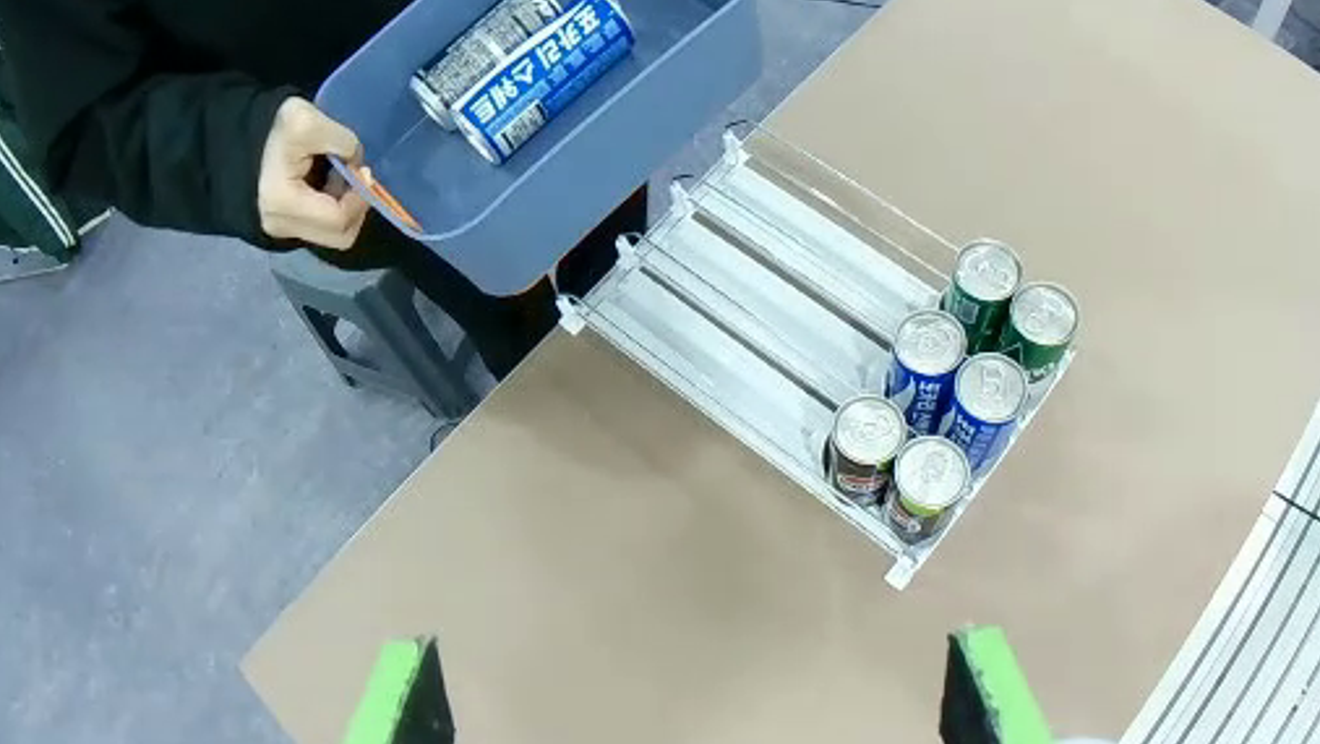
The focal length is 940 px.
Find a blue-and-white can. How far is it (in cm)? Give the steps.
Pixel: (585, 40)
Edges: (470, 139), (620, 10)
Span in the image = sqrt((620 - 470)**2 + (139 - 10)**2) = 198 px
Real span ~ 13.9 cm
Distance = focal length * real span / span in the image = 940 * 13.9 / 198 = 66.0 cm
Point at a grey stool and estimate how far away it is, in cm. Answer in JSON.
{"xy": [408, 364], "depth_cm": 162.0}
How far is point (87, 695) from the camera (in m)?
1.60
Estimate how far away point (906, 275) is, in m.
0.82
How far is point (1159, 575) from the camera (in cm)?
68.9
